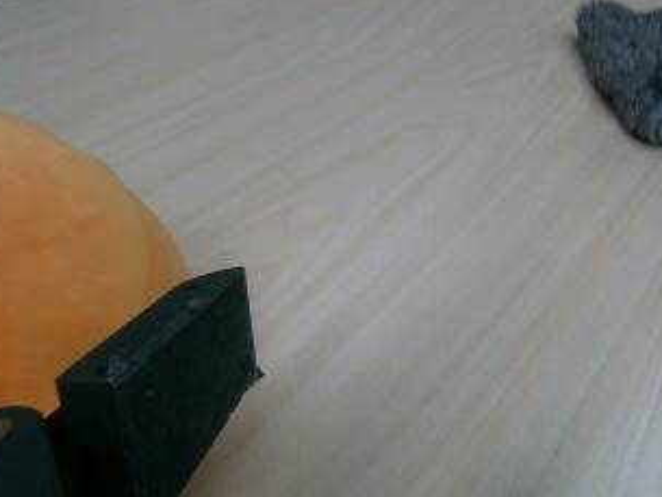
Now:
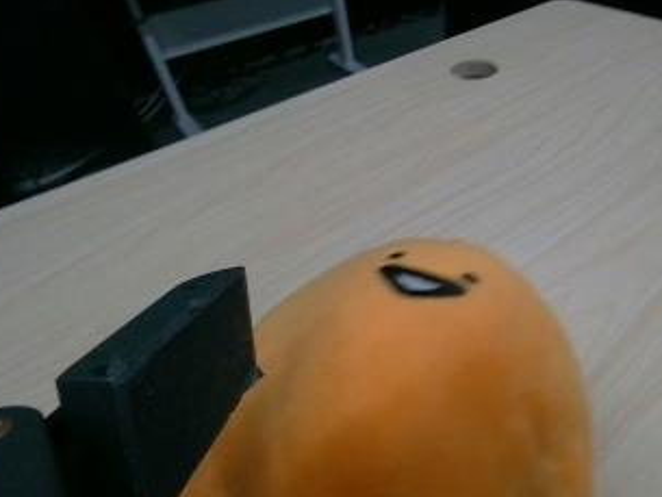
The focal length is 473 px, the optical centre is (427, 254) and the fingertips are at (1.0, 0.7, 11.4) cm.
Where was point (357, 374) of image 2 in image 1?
out of view
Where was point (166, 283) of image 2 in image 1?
out of view
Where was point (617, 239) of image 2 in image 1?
[364, 143]
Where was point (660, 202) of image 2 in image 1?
[421, 102]
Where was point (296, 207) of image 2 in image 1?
out of view
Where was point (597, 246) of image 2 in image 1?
[340, 151]
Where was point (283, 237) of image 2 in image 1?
out of view
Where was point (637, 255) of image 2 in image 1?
[383, 158]
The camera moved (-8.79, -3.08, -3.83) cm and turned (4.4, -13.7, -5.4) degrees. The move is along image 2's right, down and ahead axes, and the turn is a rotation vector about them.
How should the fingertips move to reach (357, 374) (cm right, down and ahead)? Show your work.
Same point in image 1: out of view, so can't triangulate
Estimated depth ≈ 9.2 cm
Right of the camera = (x − centre x) × depth / focal length = (357 − 427) × 9.2 / 473 = -1.4 cm
Down from the camera = (y − centre y) × depth / focal length = (374 − 254) × 9.2 / 473 = 2.3 cm
From the fingertips = (right, down, depth) − fingertips = (-1.4, 2.3, 9.2) − (1.0, 0.7, 11.4) = (-2.4, 1.6, -2.2) cm
Between the fingers? maybe
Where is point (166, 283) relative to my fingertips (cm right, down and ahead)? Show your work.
Same point in image 1: out of view, so can't triangulate
Estimated depth ≈ 29.6 cm
Right of the camera ≈ -16.5 cm
Down from the camera ≈ 1.8 cm
From the fingertips = (right, down, depth) − fingertips = (-16.5, 1.8, 29.6) − (1.0, 0.7, 11.4) = (-17.5, 1.1, 18.2) cm
Between the fingers? no
